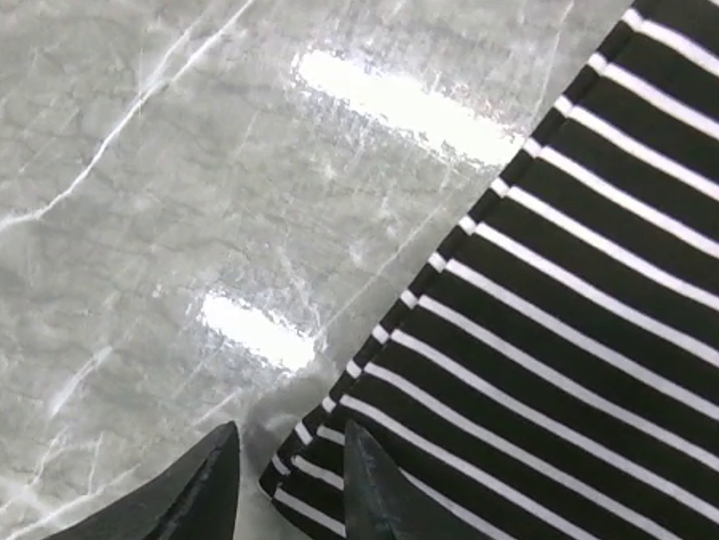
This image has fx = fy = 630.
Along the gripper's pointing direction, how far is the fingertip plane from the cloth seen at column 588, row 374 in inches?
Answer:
0.2 inches.
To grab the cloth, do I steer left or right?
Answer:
Right.
